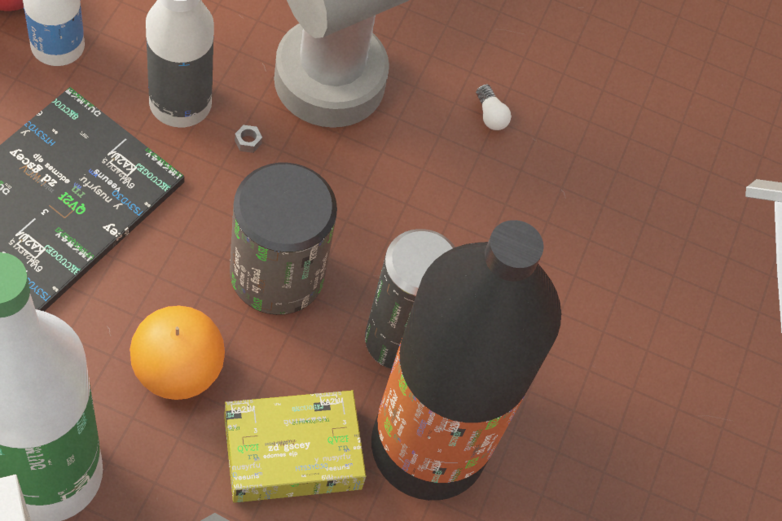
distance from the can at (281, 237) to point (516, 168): 10 inches
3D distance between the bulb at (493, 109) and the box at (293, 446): 14 inches
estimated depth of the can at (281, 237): 38 inches
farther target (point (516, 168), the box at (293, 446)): point (516, 168)
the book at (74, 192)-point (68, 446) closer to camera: point (68, 446)
